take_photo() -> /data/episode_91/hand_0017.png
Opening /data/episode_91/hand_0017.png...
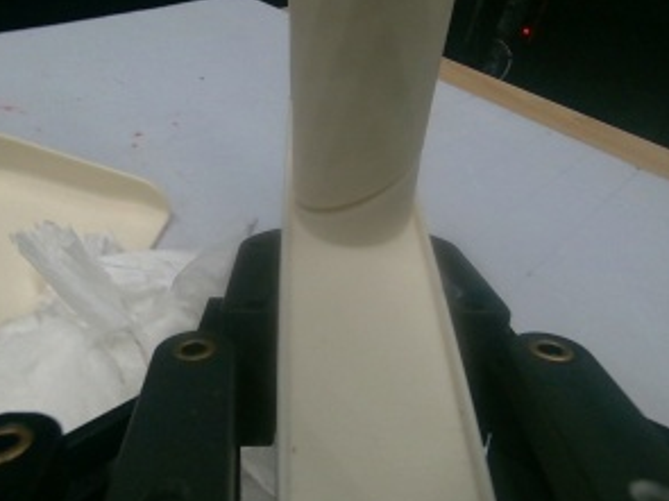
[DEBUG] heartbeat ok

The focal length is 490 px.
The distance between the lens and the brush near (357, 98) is 78 millimeters.
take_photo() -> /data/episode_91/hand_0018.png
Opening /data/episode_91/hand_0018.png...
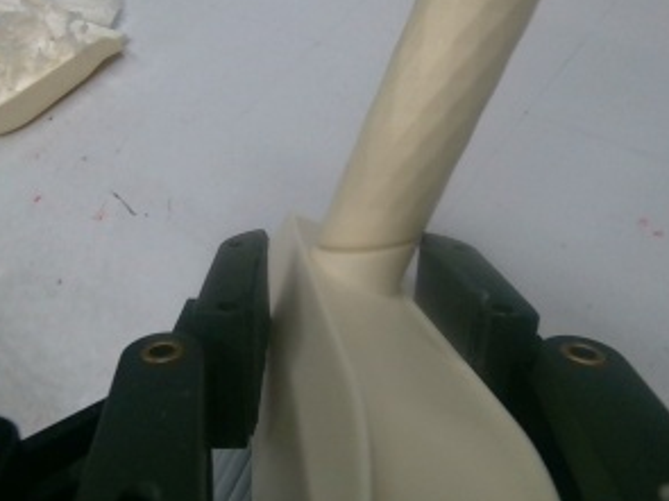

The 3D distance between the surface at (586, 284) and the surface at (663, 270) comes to 25 millimeters.
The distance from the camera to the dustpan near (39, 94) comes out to 274 millimeters.
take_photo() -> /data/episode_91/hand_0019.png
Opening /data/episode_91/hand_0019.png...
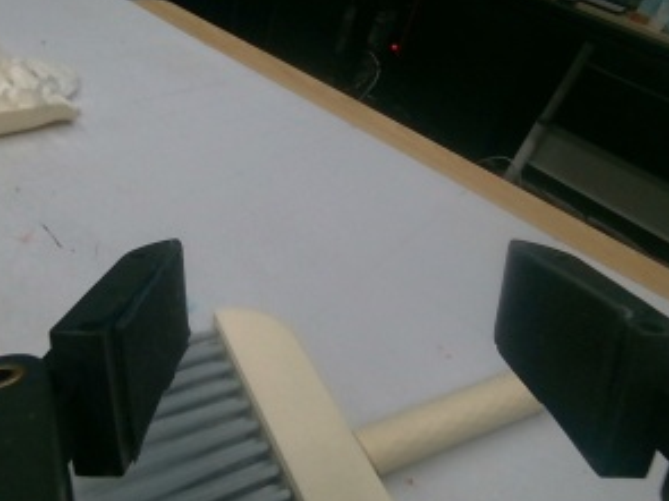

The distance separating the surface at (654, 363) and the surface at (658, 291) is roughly 393 millimeters.
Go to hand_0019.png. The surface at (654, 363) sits 72 millimeters from the camera.
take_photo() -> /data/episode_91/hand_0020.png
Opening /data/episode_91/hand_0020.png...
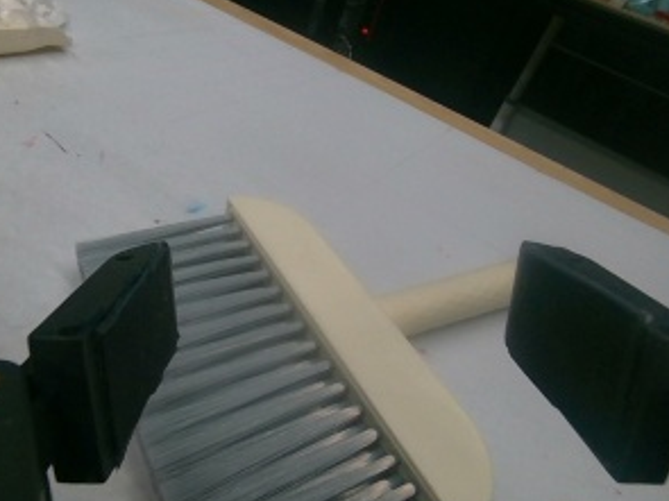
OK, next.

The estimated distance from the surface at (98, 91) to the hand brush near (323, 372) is 247 millimeters.
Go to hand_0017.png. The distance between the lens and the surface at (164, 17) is 417 millimeters.
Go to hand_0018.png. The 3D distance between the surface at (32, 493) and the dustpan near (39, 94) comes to 279 millimeters.
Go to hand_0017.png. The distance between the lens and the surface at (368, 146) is 85 millimeters.
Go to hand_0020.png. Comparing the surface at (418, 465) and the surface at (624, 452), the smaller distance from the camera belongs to the surface at (624, 452).
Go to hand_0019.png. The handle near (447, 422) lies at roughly 214 millimeters from the camera.
